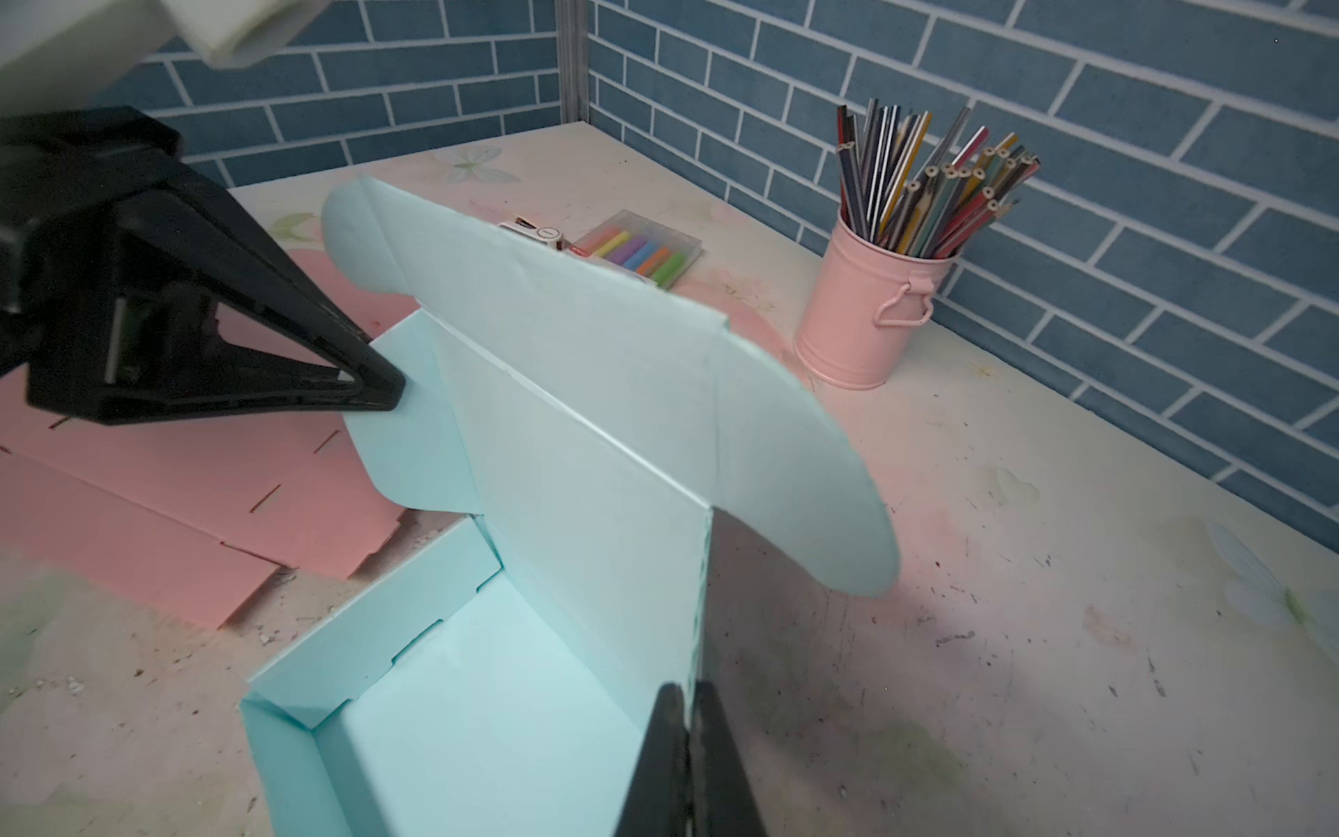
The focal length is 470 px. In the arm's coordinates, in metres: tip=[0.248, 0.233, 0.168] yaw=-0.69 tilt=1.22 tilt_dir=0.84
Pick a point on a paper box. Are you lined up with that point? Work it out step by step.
Paper box: at (588, 420)
Where the gripper would land if lowered straight down: (631, 820)
Offset right in the picture ≈ -0.024 m
Offset up in the picture ≈ 0.056 m
Picture right, in the arm's axes = (cos(yaw), sin(yaw)) = (cos(-0.69), sin(-0.69)) = (0.771, -0.637)
Picture up, in the arm's axes = (-sin(yaw), cos(yaw)) = (0.637, 0.771)
Move = offset right * picture right + offset up * picture up = -0.024 * (0.771, -0.637) + 0.056 * (0.637, 0.771) = (0.017, 0.058) m
Target = tip + move = (0.248, 0.233) + (0.017, 0.058) = (0.265, 0.291) m
Length of the move = sqrt(0.017^2 + 0.058^2) = 0.060 m
Lined up (within 0.02 m)? 0.060 >= 0.02, so no
